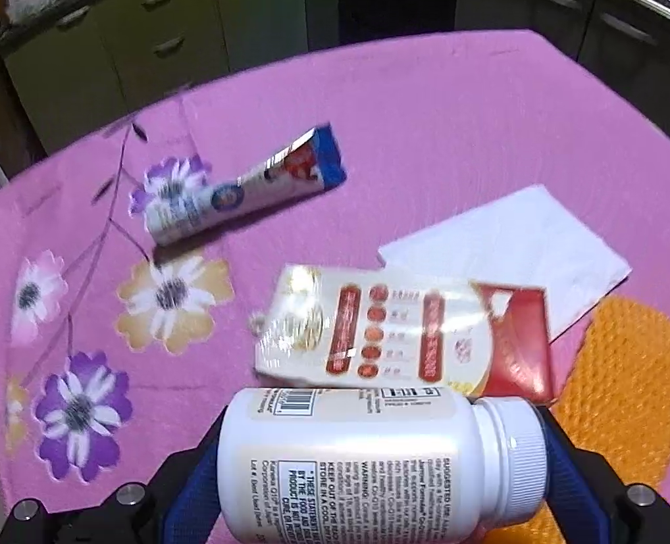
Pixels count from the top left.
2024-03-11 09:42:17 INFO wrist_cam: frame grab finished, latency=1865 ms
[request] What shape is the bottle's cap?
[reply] Round, like a short cylinder
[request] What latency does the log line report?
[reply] 1865 ms
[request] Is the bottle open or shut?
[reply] The bottle is shut, with its cap on.
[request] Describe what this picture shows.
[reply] A gripper is at a white bottle lying sideways over a pink flowered tablecloth, with a tube, a red and cream packet, a white napkin and a textured orange cloth nearby.
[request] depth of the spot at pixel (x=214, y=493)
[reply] 8.9 cm
